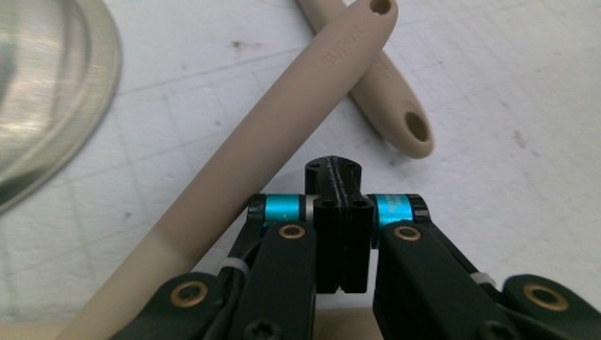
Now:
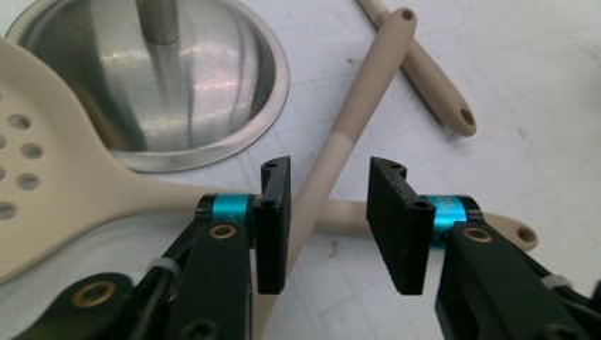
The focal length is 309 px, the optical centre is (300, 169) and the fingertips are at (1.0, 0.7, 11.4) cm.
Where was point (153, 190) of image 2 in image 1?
out of view
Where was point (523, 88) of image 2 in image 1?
[526, 66]
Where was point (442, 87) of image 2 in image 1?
[378, 76]
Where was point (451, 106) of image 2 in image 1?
[390, 109]
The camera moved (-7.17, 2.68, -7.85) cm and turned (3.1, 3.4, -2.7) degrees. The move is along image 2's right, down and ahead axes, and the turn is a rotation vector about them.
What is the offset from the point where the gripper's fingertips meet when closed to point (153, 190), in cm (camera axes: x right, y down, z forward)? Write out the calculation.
In image 1: out of view, so can't triangulate
Depth by eye ~ 13.4 cm
Right of the camera = (x - centre x) * depth / focal length = (153 - 300) * 13.4 / 309 = -6.4 cm
Down from the camera = (y - centre y) * depth / focal length = (190 - 169) * 13.4 / 309 = 0.9 cm
From the fingertips = (right, down, depth) - fingertips = (-6.4, 0.9, 13.4) - (1.0, 0.7, 11.4) = (-7.4, 0.2, 2.0) cm
Would closing now pinch that exact spot? no
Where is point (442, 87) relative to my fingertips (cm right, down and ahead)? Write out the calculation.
In image 1: (378, 76)
Lens distortion: small
With the camera's turn undone = (378, 76) rotated by (-3.1, -3.4, 2.7) degrees = (362, 98)
Parallax in x = 362 - 442 = -80 px
Pixels from centre = 362 - 300 = 62 px
Depth = (focal length * move right - pixels from centre * move ahead) / parallax = (309 * (-7.17) - 62 * (-7.85)) / (-80) = (-2215.53 - (-486.7)) / (-80) = -1728.83 / (-80) = 21.6 cm
Right of the camera = (x - centre x) * depth / focal length = (442 - 300) * 21.6 / 309 = 9.9 cm
Down from the camera = (y - centre y) * depth / focal length = (87 - 169) * 21.6 / 309 = -5.7 cm
From the fingertips = (right, down, depth) - fingertips = (9.9, -5.7, 21.6) - (1.0, 0.7, 11.4) = (8.9, -6.4, 10.2) cm
Would closing now pinch that exact spot? no
